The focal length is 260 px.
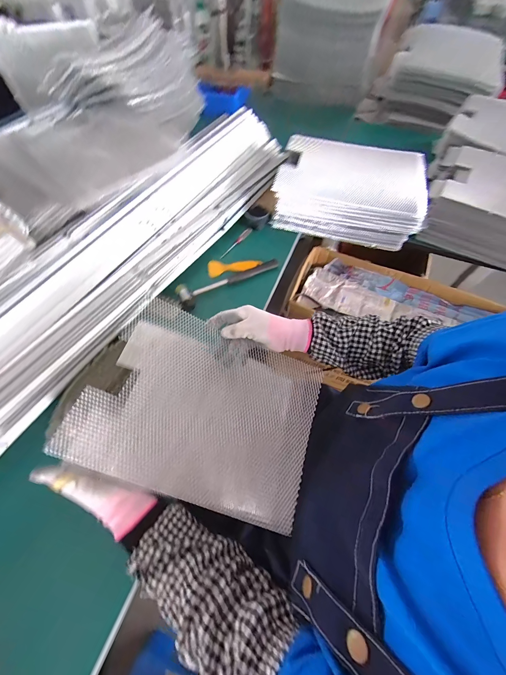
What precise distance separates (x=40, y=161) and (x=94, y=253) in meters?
0.19

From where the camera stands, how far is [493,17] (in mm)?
942

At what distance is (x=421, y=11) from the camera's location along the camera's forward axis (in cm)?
118.8

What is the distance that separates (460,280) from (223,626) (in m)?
0.98

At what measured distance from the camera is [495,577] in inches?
5.88

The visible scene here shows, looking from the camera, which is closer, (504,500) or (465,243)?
(504,500)

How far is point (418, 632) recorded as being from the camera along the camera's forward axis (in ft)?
0.53

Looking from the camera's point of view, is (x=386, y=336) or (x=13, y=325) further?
(x=13, y=325)

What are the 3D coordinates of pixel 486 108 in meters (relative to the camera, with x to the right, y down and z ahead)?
(0.598, -0.587, 0.674)

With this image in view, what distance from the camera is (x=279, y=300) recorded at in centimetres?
118.4

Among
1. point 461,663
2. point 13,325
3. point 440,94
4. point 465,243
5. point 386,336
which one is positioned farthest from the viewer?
point 440,94

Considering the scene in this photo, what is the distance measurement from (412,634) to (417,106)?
1151 millimetres

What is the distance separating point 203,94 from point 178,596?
1.25 m

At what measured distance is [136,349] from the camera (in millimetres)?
435

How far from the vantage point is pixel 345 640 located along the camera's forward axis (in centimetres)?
19.6

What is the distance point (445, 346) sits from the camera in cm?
27.9

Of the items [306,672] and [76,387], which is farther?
[76,387]

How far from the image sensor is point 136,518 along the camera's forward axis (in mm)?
354

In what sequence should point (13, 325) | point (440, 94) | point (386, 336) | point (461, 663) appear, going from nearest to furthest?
point (461, 663) < point (386, 336) < point (13, 325) < point (440, 94)

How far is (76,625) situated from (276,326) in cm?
67.3

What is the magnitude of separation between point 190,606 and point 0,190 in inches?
28.78

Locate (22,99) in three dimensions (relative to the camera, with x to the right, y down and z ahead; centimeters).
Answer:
(-77.8, -80.2, 88.9)

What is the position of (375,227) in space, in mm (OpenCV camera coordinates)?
(288, -259, 618)
